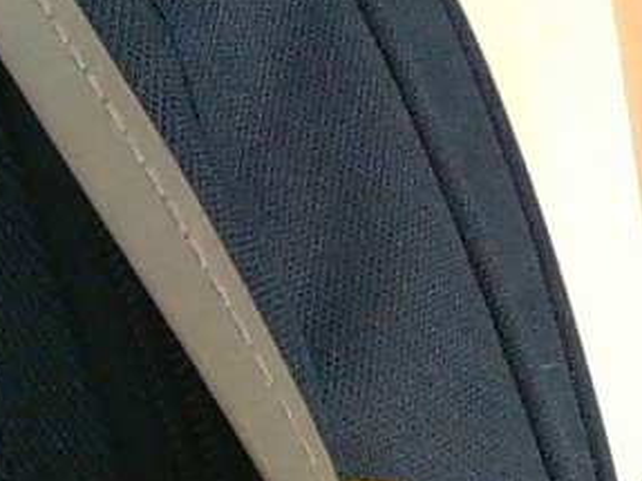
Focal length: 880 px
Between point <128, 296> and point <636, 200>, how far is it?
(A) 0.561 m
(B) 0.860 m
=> (A) 0.561 m
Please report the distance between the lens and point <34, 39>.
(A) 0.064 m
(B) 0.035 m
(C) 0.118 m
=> (A) 0.064 m
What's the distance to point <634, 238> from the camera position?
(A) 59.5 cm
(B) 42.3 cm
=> (A) 59.5 cm
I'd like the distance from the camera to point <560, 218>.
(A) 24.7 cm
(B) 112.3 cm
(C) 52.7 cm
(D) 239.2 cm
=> (C) 52.7 cm
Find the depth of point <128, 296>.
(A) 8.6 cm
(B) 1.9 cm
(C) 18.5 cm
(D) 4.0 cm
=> (A) 8.6 cm
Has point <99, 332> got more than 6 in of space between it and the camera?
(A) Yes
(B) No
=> (B) No
